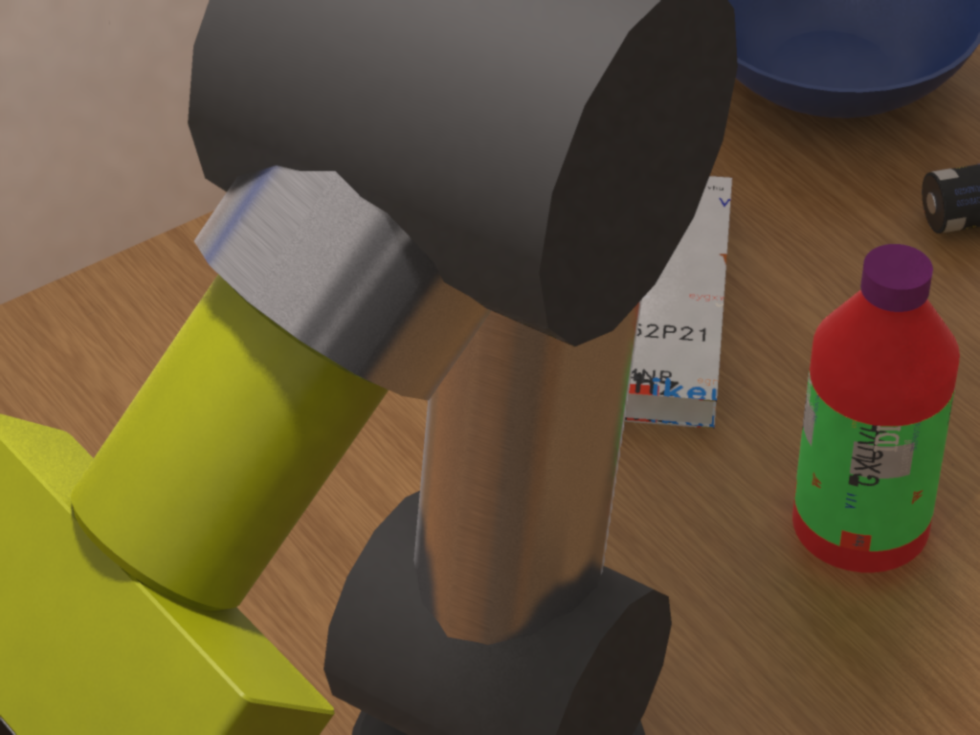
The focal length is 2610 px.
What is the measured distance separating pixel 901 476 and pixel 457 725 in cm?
26.9

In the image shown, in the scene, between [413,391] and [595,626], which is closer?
[413,391]

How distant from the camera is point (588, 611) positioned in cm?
100.7

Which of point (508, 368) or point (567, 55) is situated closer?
point (567, 55)

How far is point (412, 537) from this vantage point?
1.03 m

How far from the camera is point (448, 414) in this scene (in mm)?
960

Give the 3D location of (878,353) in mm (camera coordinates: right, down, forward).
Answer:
(169, -6, 1139)

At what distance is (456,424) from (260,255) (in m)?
0.32

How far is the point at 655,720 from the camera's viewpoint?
3.797ft

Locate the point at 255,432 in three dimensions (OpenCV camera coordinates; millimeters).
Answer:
(-59, 16, 661)

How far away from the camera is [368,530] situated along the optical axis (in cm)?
124.0

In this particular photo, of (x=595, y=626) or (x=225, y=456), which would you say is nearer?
(x=225, y=456)

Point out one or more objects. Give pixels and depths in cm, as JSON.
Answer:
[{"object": "bottle", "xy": [876, 418], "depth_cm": 115.1}]

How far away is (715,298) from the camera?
1.33 metres

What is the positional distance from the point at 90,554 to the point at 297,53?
14.4cm

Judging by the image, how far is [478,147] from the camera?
0.62 m

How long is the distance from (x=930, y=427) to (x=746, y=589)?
0.12m

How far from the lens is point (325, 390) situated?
661 mm
